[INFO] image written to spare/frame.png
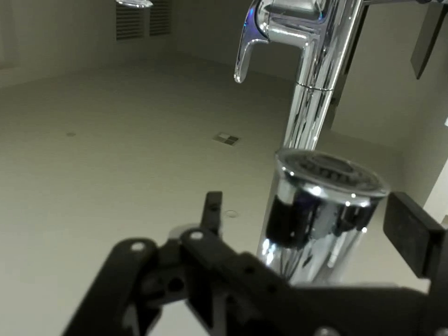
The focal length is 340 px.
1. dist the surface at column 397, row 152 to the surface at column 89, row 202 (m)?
4.19 metres
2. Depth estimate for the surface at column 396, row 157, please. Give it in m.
4.78 metres
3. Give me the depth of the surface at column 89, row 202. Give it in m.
3.02 metres
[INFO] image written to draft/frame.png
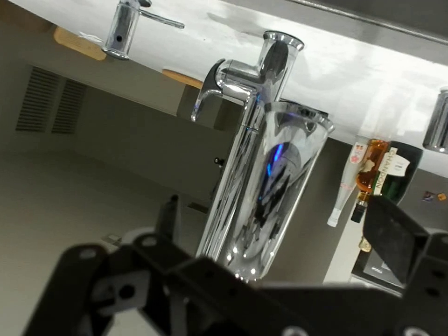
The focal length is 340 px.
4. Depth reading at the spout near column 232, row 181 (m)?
0.42 metres
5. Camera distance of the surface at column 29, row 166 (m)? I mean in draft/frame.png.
5.78 metres
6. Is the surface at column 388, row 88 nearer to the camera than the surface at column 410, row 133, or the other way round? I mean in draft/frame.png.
the surface at column 388, row 88
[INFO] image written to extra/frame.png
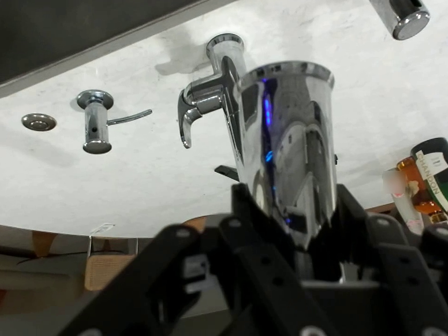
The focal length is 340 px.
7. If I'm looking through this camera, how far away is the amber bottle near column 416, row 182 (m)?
1.00 metres
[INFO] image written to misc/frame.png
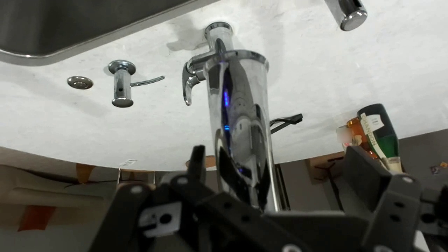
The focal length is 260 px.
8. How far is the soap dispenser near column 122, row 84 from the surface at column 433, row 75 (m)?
0.92 metres
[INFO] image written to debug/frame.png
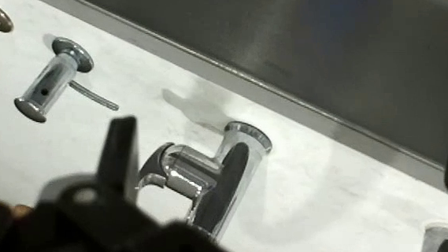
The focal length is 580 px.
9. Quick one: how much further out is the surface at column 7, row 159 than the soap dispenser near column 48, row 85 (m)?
0.47 metres
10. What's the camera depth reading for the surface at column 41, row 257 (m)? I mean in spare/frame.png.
2.43 metres
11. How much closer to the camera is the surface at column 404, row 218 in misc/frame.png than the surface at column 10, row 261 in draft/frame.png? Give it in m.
3.00 metres
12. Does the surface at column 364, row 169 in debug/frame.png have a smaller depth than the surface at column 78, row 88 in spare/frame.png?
yes
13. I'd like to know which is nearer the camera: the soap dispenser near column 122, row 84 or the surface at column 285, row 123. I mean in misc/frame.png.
the soap dispenser near column 122, row 84
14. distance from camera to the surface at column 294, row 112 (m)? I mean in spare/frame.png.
0.33 metres
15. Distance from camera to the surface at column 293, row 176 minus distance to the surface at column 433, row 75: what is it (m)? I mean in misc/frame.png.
4.64 metres
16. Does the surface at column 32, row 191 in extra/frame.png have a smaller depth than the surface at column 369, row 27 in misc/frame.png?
no
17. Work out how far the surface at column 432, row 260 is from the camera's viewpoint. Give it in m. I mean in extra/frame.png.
0.12 metres
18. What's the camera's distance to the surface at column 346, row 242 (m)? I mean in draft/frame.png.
3.36 metres
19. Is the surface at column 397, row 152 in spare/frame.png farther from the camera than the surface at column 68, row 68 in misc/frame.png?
yes
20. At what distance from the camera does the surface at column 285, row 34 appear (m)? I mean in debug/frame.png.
0.56 metres
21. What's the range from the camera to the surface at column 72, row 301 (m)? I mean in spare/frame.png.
2.16 metres
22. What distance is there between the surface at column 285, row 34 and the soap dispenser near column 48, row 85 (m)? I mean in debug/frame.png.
0.24 metres
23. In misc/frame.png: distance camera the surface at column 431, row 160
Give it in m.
3.01 metres
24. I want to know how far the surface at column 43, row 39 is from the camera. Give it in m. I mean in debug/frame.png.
0.61 metres
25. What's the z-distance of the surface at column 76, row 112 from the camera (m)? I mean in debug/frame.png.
0.73 metres
